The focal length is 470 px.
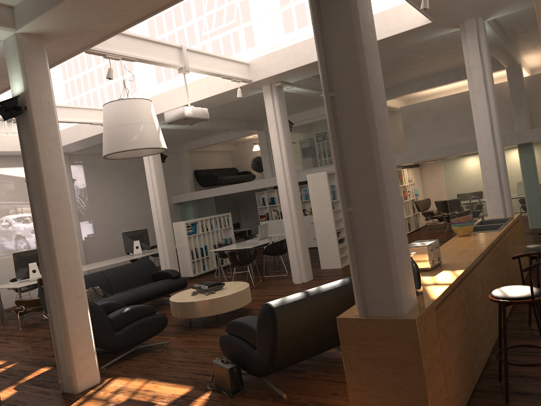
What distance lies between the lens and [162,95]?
1272 cm

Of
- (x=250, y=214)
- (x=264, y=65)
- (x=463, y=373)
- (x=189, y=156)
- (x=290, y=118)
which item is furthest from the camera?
(x=250, y=214)

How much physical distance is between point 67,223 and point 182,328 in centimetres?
351

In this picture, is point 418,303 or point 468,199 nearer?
point 418,303

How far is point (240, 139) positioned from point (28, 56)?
1732cm

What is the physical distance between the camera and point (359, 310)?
154 inches

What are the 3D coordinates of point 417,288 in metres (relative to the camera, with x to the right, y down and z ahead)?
(1.34, 0.78, 4.26)

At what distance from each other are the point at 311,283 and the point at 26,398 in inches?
262

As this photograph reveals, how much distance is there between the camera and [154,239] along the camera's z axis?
20.6 m

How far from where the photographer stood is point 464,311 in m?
4.80

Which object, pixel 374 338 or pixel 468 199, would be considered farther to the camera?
pixel 468 199

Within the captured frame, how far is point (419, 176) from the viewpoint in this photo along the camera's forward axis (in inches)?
779

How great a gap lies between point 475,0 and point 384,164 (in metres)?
5.80

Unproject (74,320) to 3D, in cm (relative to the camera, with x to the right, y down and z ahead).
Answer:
(-272, 164, 652)

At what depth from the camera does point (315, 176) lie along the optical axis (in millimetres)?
13075

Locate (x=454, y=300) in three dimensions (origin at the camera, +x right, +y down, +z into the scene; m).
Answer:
(1.78, 0.94, 4.54)

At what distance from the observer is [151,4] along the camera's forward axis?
20.2ft

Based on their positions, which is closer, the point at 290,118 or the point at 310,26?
the point at 310,26

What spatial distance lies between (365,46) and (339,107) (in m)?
0.50

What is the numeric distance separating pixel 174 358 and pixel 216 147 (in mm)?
17795

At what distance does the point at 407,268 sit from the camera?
3898mm

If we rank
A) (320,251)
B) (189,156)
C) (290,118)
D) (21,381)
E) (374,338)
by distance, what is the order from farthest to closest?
(189,156) → (290,118) → (320,251) → (21,381) → (374,338)

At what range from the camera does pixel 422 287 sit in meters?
4.31
